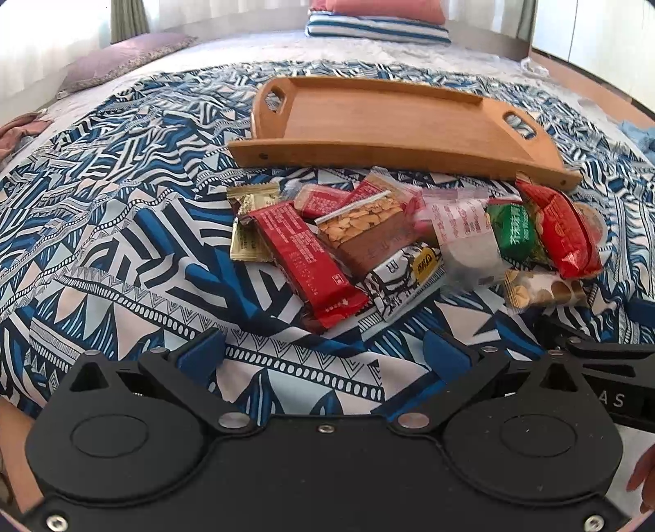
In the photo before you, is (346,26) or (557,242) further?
(346,26)

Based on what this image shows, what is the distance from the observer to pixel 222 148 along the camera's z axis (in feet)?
0.921

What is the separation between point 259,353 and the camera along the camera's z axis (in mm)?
139

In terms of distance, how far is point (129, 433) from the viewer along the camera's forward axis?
0.153 ft

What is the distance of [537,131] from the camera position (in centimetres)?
30.6

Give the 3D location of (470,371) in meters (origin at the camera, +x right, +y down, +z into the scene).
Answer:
(0.042, 0.033, 0.076)

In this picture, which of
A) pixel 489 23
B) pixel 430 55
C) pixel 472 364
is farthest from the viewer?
pixel 489 23

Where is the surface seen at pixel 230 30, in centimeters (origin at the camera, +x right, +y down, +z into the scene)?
(-52.4, -125.5, 127.9)

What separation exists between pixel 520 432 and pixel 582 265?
0.497 ft

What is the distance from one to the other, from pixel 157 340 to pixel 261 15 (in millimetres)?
1757

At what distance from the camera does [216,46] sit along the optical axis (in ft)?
3.381

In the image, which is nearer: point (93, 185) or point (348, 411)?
point (348, 411)

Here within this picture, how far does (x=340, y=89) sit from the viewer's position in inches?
16.18

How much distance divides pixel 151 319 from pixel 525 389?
0.170 m

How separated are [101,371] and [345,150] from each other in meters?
0.236

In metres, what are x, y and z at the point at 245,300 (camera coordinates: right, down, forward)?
(-0.041, 0.022, 0.153)

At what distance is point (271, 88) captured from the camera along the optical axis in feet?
1.115

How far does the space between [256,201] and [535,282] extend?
0.194 m

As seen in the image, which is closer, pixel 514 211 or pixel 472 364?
pixel 472 364

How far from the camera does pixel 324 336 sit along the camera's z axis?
149 millimetres

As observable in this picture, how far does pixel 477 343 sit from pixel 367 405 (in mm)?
72

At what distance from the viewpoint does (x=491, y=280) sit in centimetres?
16.8

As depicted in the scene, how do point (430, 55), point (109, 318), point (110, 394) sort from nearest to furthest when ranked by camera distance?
point (110, 394), point (109, 318), point (430, 55)
